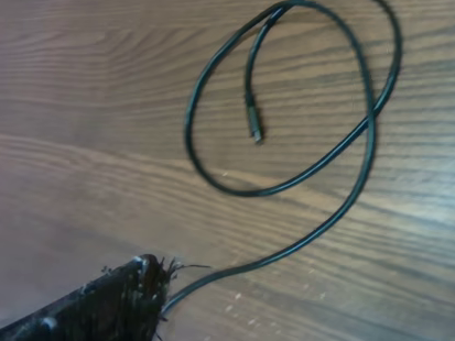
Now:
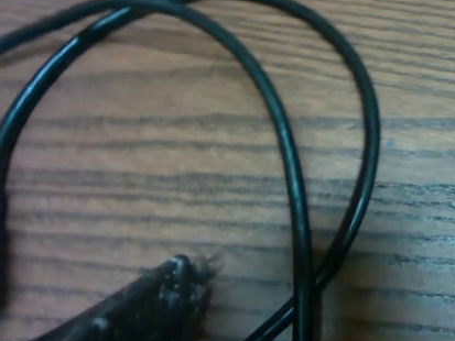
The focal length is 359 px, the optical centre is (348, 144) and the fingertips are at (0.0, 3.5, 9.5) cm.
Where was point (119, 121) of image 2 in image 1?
[289, 58]
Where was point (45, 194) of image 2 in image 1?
[267, 93]
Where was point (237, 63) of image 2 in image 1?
[334, 22]
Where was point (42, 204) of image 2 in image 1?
[267, 96]
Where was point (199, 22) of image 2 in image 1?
[316, 6]
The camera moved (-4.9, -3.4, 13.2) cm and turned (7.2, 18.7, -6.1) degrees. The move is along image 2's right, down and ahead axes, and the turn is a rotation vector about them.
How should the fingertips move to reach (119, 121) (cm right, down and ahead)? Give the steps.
Same point in image 1: (289, 58)
Lens distortion: small
Corrected for the turn = (289, 58) rotated by (-7.2, -18.7, 6.1) degrees = (169, 85)
Disparity in x = 169 − 119 = 50 px
Pixels from centre = 169 − 348 = -179 px
Depth = (focal length × move right − pixels from centre × move ahead) ÷ disparity = (359 × (-4.9) − (-179) × 13.2) ÷ 50 = (-1759.1 − (-2362.8)) ÷ 50 = 603.7 ÷ 50 = 12.1 cm
Right of the camera = (x − centre x) × depth ÷ focal length = (119 − 348) × 12.1 ÷ 359 = -7.7 cm
Down from the camera = (y − centre y) × depth ÷ focal length = (121 − 144) × 12.1 ÷ 359 = -0.8 cm
Offset = (right, down, depth) − fingertips = (-7.7, -0.8, 12.1) − (0.0, 3.5, 9.5) = (-7.7, -4.3, 2.6) cm
Between the fingers? no
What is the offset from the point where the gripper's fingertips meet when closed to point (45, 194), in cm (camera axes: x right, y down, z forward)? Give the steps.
Same point in image 1: (267, 93)
Lens distortion: small
Corrected for the turn = (267, 93) rotated by (-7.2, -18.7, 6.1) degrees = (135, 119)
Disparity in x = 135 − 45 = 90 px
Pixels from centre = 135 − 348 = -213 px
Depth = (focal length × move right − pixels from centre × move ahead) ÷ disparity = (359 × (-4.9) − (-213) × 13.2) ÷ 90 = (-1759.1 − (-2811.6)) ÷ 90 = 1052.5 ÷ 90 = 11.7 cm
Right of the camera = (x − centre x) × depth ÷ focal length = (45 − 348) × 11.7 ÷ 359 = -9.9 cm
Down from the camera = (y − centre y) × depth ÷ focal length = (194 − 144) × 11.7 ÷ 359 = 1.6 cm
Offset = (right, down, depth) − fingertips = (-9.9, 1.6, 11.7) − (0.0, 3.5, 9.5) = (-9.9, -1.9, 2.2) cm
Between the fingers? no
